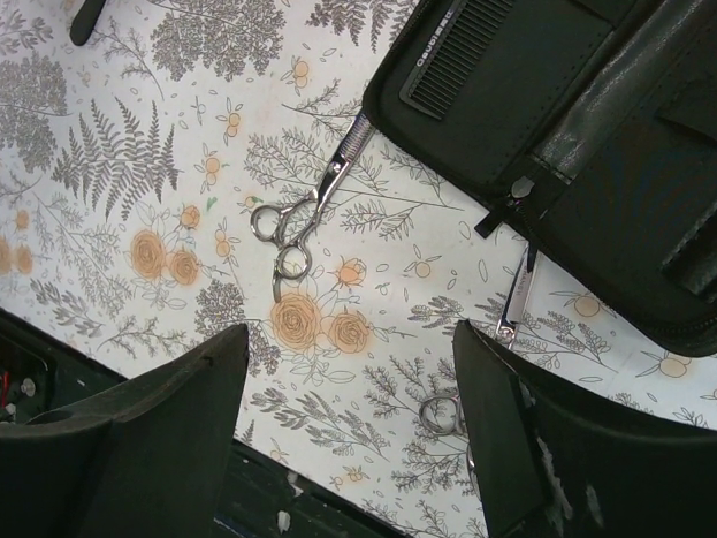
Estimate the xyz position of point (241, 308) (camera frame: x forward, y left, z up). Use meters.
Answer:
(0.327, 0.085, -0.029)

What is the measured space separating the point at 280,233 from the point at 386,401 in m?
0.13

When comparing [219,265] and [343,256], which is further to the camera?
[219,265]

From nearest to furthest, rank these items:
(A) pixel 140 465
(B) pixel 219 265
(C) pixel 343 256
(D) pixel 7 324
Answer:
(A) pixel 140 465 < (C) pixel 343 256 < (B) pixel 219 265 < (D) pixel 7 324

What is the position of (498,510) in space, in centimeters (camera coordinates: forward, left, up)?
(10.3, -3.2, -5.6)

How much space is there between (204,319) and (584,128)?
0.28 m

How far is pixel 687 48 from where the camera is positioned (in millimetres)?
194

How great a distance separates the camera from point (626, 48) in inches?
8.18

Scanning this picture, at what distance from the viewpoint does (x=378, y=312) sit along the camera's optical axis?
0.28 metres

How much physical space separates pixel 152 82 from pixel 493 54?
255mm

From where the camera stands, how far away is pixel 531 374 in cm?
9.9

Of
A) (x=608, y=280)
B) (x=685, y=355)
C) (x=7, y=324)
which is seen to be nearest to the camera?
(x=685, y=355)

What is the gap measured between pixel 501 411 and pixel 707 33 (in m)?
0.19

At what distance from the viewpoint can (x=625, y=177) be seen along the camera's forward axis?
8.03 inches

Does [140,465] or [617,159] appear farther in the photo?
[617,159]

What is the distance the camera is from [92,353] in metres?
0.41

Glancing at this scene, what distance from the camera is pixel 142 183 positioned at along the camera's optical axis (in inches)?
14.12

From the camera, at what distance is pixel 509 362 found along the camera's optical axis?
0.11m

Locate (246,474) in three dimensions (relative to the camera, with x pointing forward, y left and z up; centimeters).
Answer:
(34.4, 8.6, -15.8)

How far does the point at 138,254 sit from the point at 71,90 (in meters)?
0.16

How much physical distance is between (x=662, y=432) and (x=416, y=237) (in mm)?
209

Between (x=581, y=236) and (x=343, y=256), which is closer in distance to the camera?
(x=581, y=236)

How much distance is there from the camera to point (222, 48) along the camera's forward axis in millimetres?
314
